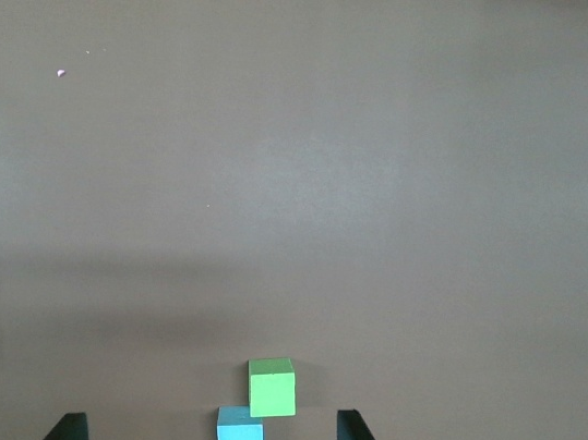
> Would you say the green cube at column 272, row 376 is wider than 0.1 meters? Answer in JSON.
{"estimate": false}
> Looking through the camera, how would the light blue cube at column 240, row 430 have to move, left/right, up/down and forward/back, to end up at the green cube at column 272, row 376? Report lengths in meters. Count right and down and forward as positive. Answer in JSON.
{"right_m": 0.042, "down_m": -0.076, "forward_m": -0.009}
